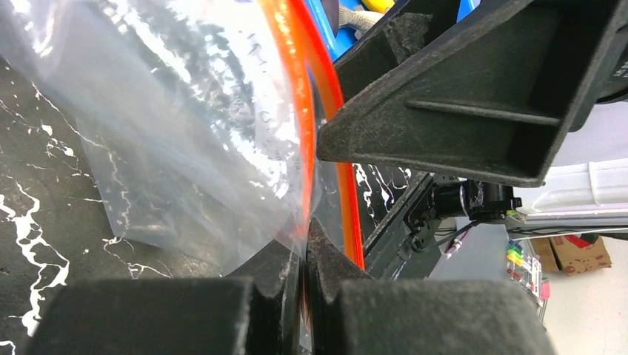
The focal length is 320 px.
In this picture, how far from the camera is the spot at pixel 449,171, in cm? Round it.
12 cm
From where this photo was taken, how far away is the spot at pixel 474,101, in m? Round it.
0.11 m
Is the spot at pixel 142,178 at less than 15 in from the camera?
yes
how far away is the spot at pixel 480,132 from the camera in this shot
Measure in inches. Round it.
5 in
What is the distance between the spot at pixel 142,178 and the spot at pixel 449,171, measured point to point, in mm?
260 mm
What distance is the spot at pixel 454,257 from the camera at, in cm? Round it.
61 cm
